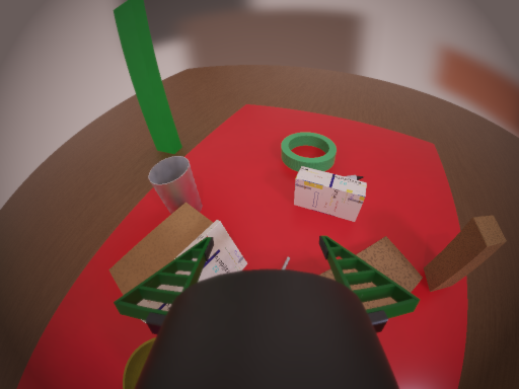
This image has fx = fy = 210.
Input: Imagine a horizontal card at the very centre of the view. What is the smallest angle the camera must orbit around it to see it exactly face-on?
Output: 44°
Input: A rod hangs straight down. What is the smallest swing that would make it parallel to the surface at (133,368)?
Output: 3°
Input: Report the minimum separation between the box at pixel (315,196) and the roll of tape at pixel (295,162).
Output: 48 mm
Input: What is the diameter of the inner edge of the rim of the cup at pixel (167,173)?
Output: 58 mm
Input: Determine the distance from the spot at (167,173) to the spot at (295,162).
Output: 207 mm
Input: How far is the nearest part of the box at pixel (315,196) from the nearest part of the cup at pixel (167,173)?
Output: 138 mm
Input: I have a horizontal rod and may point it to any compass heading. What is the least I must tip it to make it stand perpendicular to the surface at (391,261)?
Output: 75°
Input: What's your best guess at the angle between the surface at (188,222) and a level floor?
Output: 0°
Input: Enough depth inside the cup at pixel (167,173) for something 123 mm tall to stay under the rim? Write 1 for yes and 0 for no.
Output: 0
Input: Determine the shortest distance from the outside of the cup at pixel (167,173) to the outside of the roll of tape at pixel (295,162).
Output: 161 mm
